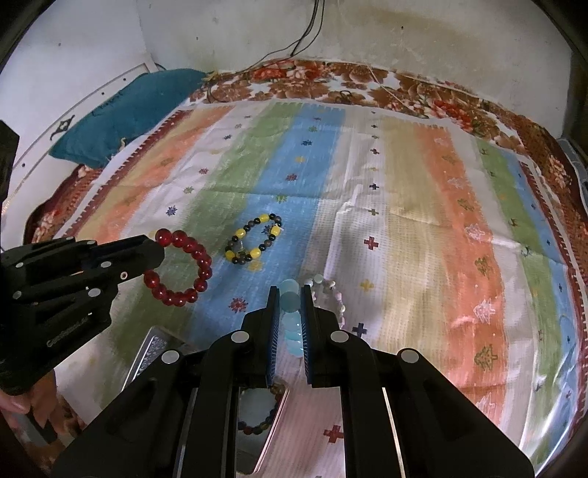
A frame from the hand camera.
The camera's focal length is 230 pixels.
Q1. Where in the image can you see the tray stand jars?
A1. This photo doesn't show any tray stand jars.

Q2. in the picture how much farther away point (152, 188) is than point (398, 345)
Answer in a sentence.
A2. Point (152, 188) is 18.8 cm farther back.

